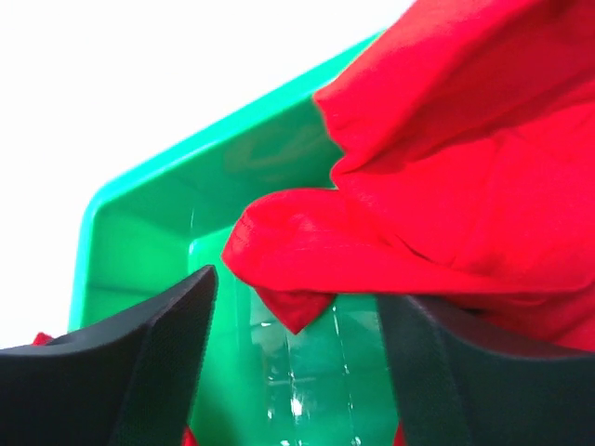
Input: Estimate the camera's range to pixel (244, 355).
[A] 17.9 cm
[B] 37.5 cm
[C] 78.5 cm
[D] 8.6 cm
Output: [A] 17.9 cm
Input: Estimate the camera's range to pixel (204, 277).
[A] 13.1 cm
[B] 7.4 cm
[C] 4.2 cm
Output: [A] 13.1 cm
Input: Estimate the camera's range to pixel (46, 115).
[A] 24.6 cm
[B] 42.2 cm
[C] 72.3 cm
Output: [B] 42.2 cm
Input: Estimate the camera's range to pixel (312, 432).
[A] 15.1 cm
[B] 26.1 cm
Output: [A] 15.1 cm
Input: Estimate the camera's range to pixel (279, 429).
[A] 15.9 cm
[B] 25.8 cm
Output: [A] 15.9 cm
Input: Estimate the camera's range to pixel (242, 289).
[A] 19.1 cm
[B] 34.2 cm
Output: [A] 19.1 cm
